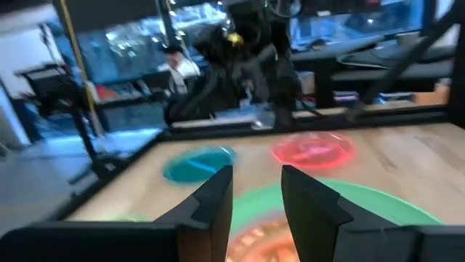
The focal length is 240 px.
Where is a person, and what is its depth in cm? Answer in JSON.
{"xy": [178, 65], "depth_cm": 232.2}
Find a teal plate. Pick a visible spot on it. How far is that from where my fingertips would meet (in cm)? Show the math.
Where the fingertips would meet: pixel (256, 174), depth ≈ 11.0 cm
Teal plate: pixel (196, 167), depth ≈ 49.9 cm
Ahead = object depth − fingertip depth = 49.9 − 11.0 = 38.9 cm
Right of the fingertips ≈ -9.1 cm
Down from the fingertips ≈ 5.3 cm
Straight-line distance = √(ahead² + right² + down²) = √(38.9² + (-9.1)² + 5.3²) = 40.3 cm
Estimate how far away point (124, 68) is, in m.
3.365
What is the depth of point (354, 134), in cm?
52.1
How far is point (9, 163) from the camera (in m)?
3.491
